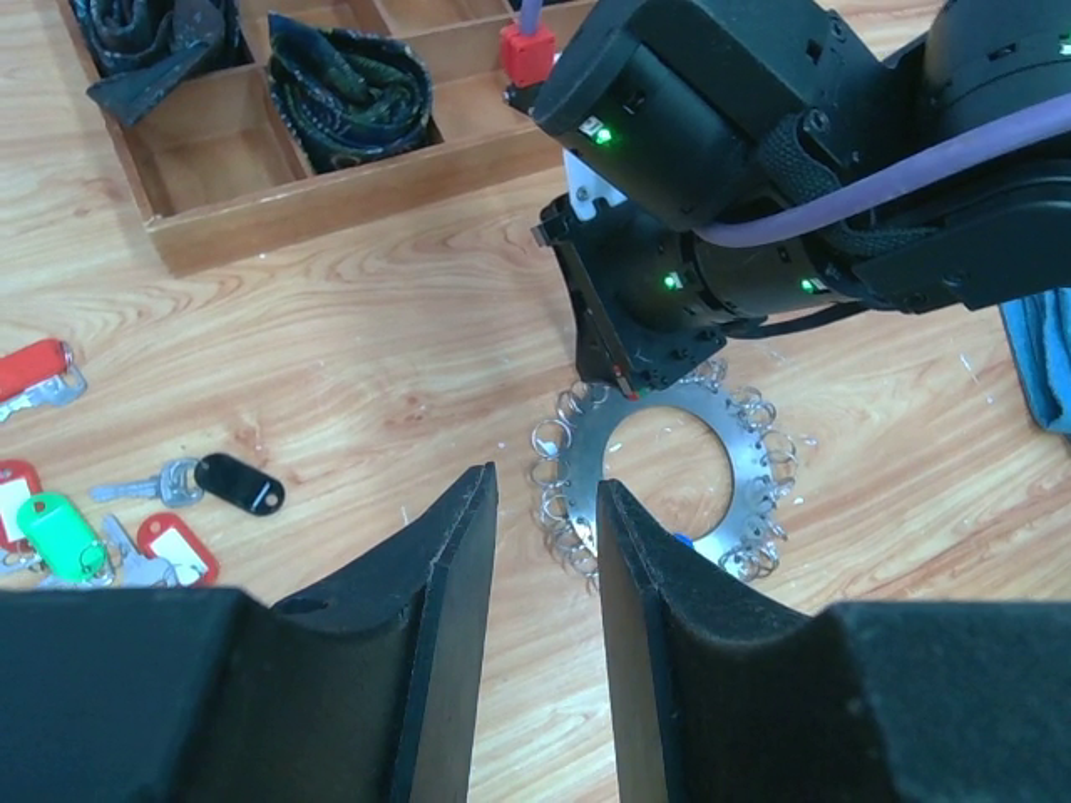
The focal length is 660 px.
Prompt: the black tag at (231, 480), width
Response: The physical width of the black tag at (231, 480) comes out to 21 mm.

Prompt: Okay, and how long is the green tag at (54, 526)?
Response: The physical length of the green tag at (54, 526) comes to roughly 50 mm.

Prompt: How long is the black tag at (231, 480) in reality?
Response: The longest measurement of the black tag at (231, 480) is around 49 mm.

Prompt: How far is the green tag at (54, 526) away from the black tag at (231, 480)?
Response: Taking depth into account, the green tag at (54, 526) and the black tag at (231, 480) are 83 mm apart.

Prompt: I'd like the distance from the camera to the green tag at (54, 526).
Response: Relative to the camera, the green tag at (54, 526) sits at a depth of 318 mm.

